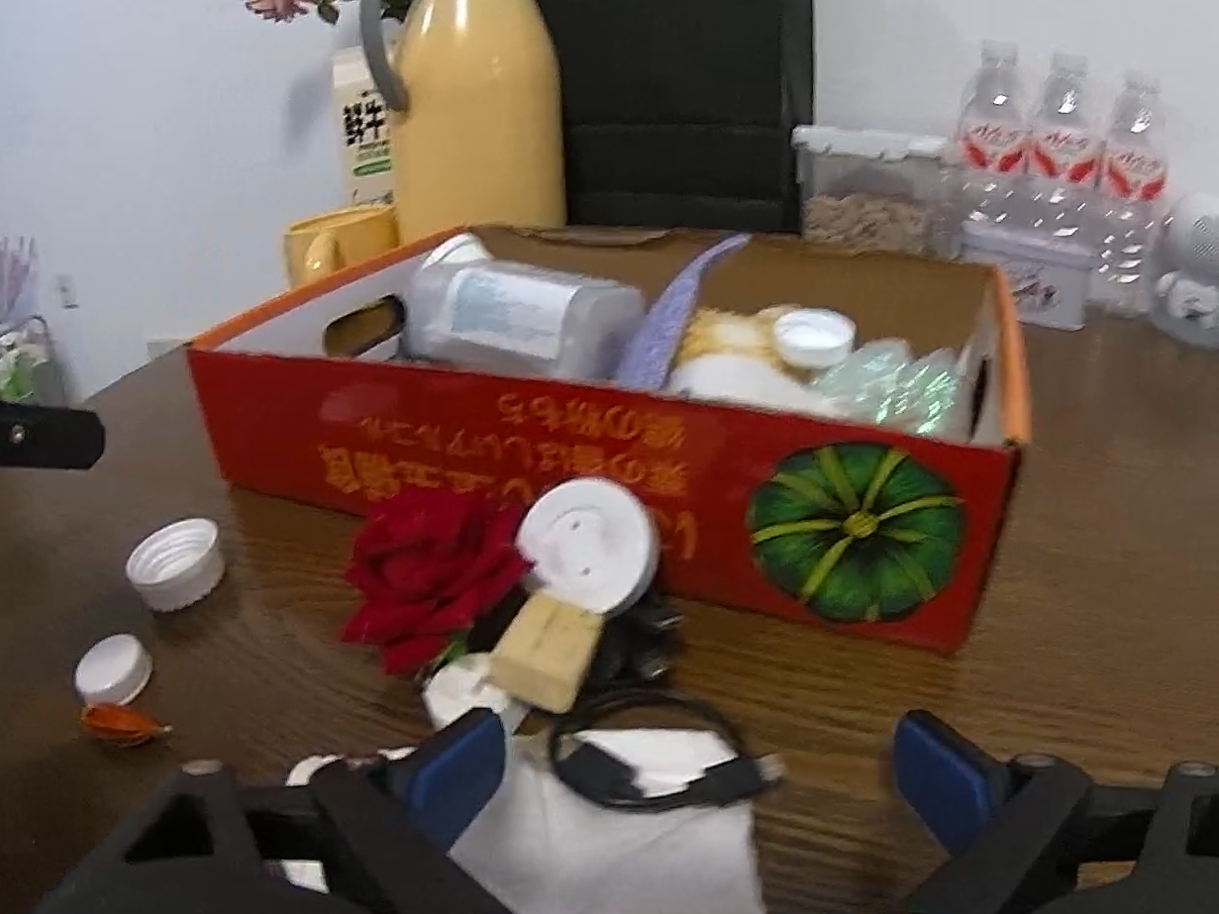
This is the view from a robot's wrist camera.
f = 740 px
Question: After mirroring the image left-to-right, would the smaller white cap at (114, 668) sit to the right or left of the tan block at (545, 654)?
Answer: right

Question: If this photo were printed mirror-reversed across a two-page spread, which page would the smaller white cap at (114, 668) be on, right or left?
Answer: right

